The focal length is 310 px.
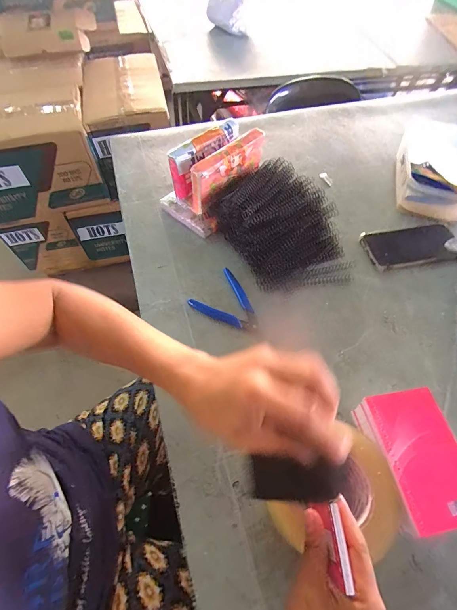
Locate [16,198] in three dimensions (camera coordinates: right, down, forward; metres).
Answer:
(-0.798, -0.398, 1.152)

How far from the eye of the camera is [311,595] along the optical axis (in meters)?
0.227

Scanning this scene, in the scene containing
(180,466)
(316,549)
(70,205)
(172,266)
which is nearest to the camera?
(316,549)

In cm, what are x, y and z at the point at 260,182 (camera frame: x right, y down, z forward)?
(5.3, -20.1, 50.5)

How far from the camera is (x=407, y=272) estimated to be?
0.527 metres

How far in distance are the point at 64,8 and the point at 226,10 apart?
75.2 centimetres

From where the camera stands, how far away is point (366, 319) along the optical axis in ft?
1.562

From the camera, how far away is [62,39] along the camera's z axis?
129.2cm

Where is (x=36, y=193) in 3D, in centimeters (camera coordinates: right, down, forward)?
(-72.4, -42.0, 115.3)

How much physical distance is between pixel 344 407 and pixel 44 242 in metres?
1.413

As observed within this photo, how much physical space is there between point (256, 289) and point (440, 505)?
13.29 inches

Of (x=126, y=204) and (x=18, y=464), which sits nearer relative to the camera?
(x=18, y=464)

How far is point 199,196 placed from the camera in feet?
1.698

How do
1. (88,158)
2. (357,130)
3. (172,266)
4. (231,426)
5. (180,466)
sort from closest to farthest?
(231,426) < (180,466) < (172,266) < (357,130) < (88,158)

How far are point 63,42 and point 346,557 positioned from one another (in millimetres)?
1854

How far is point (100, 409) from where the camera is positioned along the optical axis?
0.537 meters

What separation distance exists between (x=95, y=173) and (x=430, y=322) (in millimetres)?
1145

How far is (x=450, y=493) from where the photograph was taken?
0.305 meters

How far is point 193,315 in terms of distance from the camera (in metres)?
0.470

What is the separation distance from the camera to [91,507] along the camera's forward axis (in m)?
0.394

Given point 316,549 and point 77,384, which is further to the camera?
point 77,384

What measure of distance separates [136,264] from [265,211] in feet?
0.760
